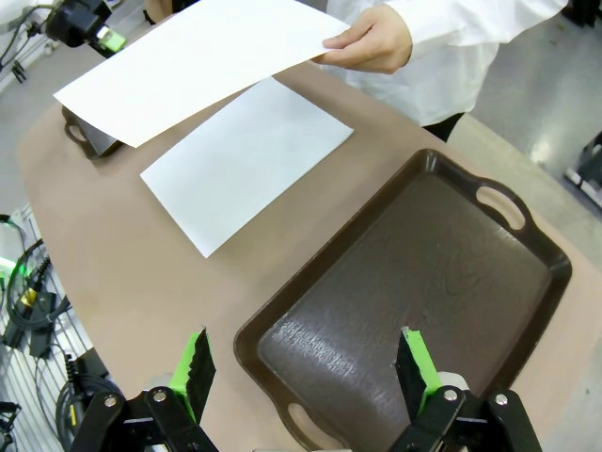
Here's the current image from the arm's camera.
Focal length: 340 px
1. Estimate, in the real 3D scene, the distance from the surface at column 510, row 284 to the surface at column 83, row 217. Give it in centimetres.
67.8cm.
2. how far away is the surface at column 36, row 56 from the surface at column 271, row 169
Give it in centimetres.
422.3cm.
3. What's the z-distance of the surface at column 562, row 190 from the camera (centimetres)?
141.1cm.
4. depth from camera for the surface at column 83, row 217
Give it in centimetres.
50.8cm.
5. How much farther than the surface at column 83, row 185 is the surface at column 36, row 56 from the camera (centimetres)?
208.2cm.
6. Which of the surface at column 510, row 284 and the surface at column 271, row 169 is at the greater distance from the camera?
The surface at column 271, row 169.
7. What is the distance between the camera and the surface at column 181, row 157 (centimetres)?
53.0cm.
